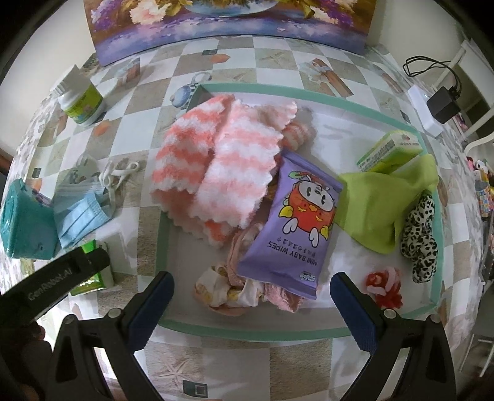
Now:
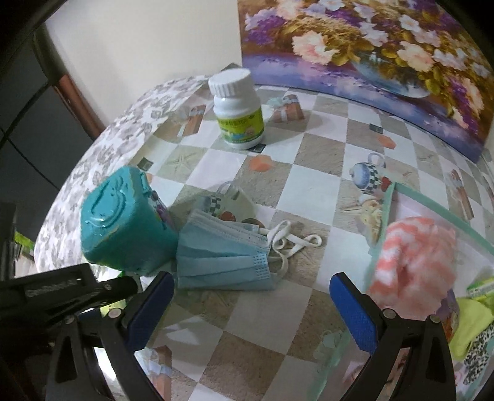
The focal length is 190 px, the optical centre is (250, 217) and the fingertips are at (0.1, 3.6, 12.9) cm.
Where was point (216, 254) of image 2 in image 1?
[69, 209]
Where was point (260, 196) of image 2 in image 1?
[100, 153]
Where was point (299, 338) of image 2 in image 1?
[140, 255]
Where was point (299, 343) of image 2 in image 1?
[141, 260]
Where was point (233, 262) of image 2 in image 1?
[78, 209]
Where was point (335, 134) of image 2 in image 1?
[164, 74]
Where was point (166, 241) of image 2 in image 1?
[46, 216]
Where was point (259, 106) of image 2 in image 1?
[89, 85]
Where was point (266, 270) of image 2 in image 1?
[97, 205]
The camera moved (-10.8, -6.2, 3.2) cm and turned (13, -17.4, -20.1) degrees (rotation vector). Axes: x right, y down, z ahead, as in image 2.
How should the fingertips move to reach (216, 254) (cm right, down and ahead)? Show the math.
Match in image 1: (69, 209)
Lens distortion: too large to triangulate
Depth by eye ~ 16.2 cm
Right of the camera = (x - centre x) * depth / focal length = (216 - 250) * 16.2 / 190 = -2.9 cm
Down from the camera = (y - centre y) * depth / focal length = (254 - 217) * 16.2 / 190 = 3.2 cm
From the fingertips = (right, down, depth) - fingertips = (-2.9, 3.2, 16.2) - (0.1, 3.6, 12.9) = (-3.0, -0.4, 3.3) cm
Between the fingers? no
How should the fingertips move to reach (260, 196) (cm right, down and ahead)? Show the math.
Match in image 1: (100, 153)
Lens distortion: too large to triangulate
Depth by eye ~ 20.8 cm
Right of the camera = (x - centre x) * depth / focal length = (260 - 250) * 20.8 / 190 = 1.1 cm
Down from the camera = (y - centre y) * depth / focal length = (196 - 217) * 20.8 / 190 = -2.3 cm
From the fingertips = (right, down, depth) - fingertips = (1.1, -2.3, 20.8) - (0.1, 3.6, 12.9) = (1.0, -5.9, 7.9) cm
Between the fingers? no
